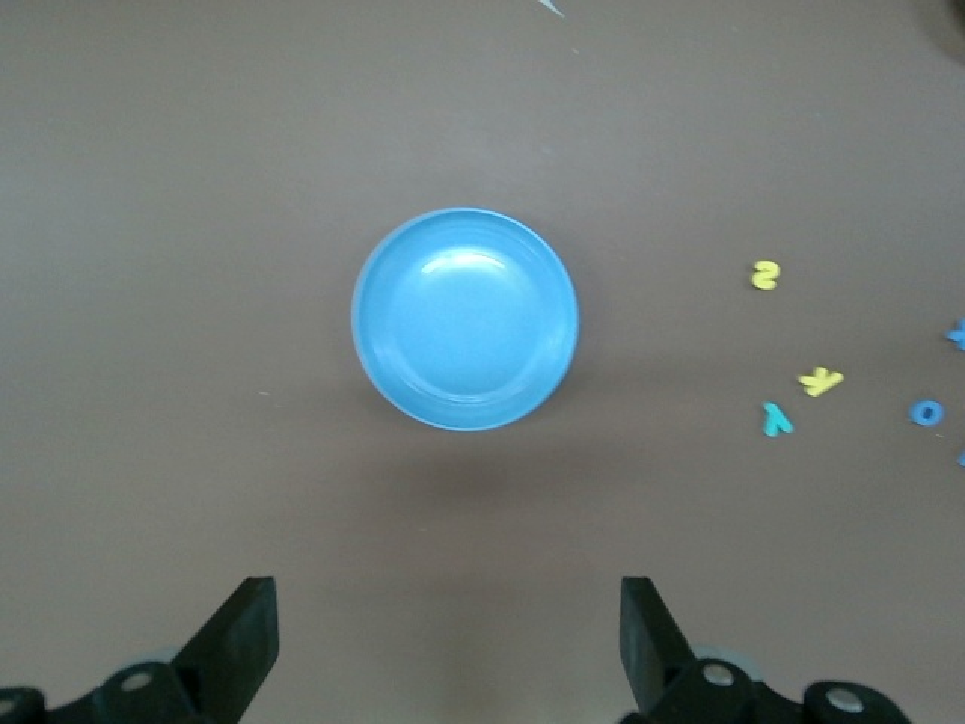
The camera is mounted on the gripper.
How far forward along the gripper's pointing direction does the blue plate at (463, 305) sit relative to the gripper's fingertips?
Approx. 37.8 centimeters
In the gripper frame, how far must I translate up or down so I'm aligned with the blue plate?
Up 8.7 centimeters
